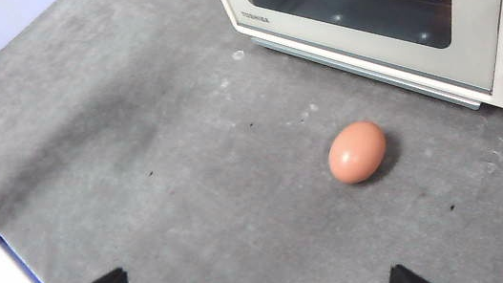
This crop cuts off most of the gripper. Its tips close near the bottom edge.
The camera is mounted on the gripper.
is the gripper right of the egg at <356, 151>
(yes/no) no
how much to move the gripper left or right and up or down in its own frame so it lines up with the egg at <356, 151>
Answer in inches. The gripper should go 3.2in to the right and 1.5in down.
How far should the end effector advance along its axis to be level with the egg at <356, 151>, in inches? Around 9.3in to go.
